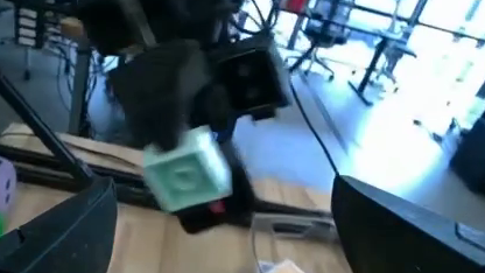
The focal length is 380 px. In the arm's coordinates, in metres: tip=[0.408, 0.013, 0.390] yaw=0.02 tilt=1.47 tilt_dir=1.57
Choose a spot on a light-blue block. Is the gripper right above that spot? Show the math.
Light-blue block: pixel (188, 172)
Spot straight below the gripper: below the image
Gap right in the image ≈ -0.009 m
Gap up in the image ≈ 0.059 m
Image right, in the arm's axes = (cos(yaw), sin(yaw)) = (cos(0.02), sin(0.02)) = (1.000, 0.020)
Image up, in the arm's axes = (-sin(yaw), cos(yaw)) = (-0.020, 1.000)
Move = gap right × image right + gap up × image up = -0.009 × (1.000, 0.020) + 0.059 × (-0.020, 1.000) = (-0.010, 0.059) m
New position = tip + move = (0.408, 0.013) + (-0.010, 0.059) = (0.398, 0.072) m
Length of the move = √((-0.010)² + 0.059²) = 0.060 m
Lined up (within 0.02 m)? 0.060 ≥ 0.02, so no
